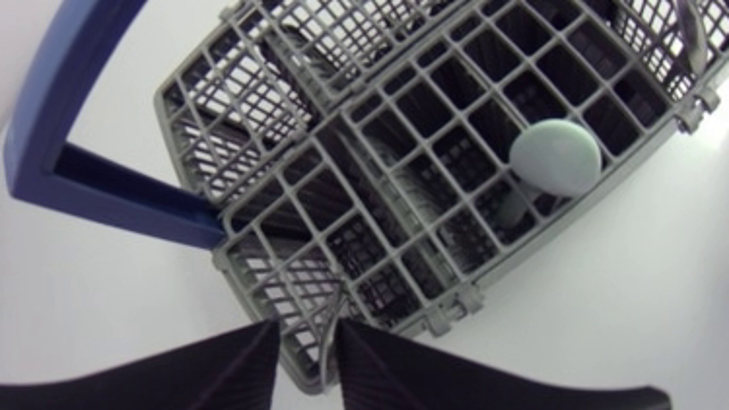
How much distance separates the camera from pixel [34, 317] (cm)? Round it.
38 cm

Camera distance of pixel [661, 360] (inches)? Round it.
8 in

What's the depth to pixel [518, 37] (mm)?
137 mm

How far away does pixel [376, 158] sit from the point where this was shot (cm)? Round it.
14 cm

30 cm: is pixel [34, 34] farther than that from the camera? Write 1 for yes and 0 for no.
1

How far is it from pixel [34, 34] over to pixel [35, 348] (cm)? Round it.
40 cm

